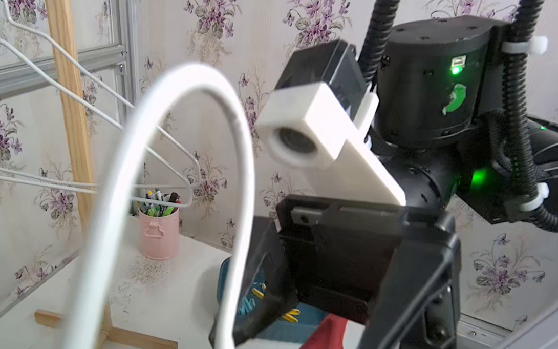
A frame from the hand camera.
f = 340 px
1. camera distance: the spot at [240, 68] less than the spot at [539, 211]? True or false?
False
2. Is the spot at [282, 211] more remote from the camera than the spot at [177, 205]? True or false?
False
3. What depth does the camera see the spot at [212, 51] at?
748 millimeters
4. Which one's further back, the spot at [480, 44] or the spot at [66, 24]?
The spot at [66, 24]
